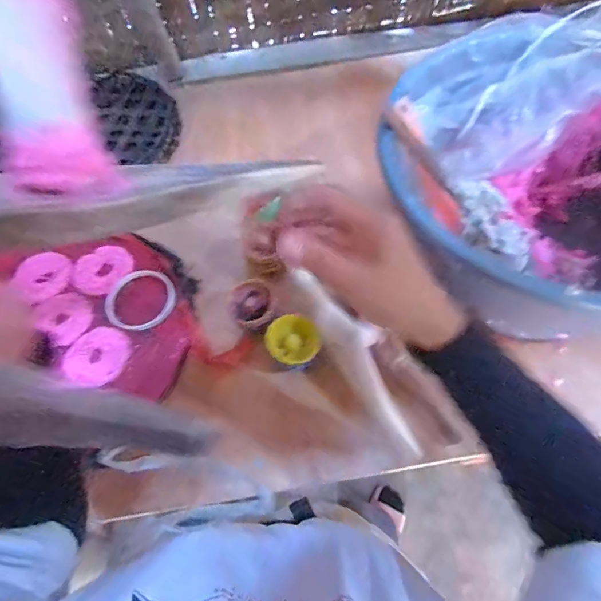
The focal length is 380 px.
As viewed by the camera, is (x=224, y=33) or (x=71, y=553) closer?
(x=71, y=553)

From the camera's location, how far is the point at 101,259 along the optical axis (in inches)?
21.99

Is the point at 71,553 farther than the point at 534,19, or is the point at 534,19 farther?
the point at 534,19

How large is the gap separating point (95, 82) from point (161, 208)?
0.664 meters

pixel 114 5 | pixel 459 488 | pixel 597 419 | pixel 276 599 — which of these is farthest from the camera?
pixel 459 488

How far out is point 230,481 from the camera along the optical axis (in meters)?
0.443

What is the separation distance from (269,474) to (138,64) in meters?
0.901

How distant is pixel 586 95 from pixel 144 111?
0.673m

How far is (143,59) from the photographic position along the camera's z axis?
0.847 m

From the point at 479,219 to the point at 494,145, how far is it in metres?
0.094

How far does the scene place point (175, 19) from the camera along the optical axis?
0.818 meters

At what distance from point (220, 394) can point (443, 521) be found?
97.9 centimetres

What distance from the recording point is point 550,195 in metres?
0.558

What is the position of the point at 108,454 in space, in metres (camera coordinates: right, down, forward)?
(-0.217, 0.175, 0.431)

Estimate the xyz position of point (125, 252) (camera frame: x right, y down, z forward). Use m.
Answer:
(-0.263, -0.072, 0.570)

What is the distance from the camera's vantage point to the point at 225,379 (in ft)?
1.548

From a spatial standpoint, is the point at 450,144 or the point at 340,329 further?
the point at 450,144

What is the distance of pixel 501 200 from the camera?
0.518 metres

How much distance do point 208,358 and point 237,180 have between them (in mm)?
303

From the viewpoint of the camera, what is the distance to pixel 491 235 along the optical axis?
511 mm

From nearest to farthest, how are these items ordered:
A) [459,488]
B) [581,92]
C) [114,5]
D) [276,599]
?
[276,599] < [581,92] < [114,5] < [459,488]

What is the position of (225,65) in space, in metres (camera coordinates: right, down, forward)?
(-0.176, -0.552, 0.895)

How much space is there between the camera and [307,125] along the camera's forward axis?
0.686 m
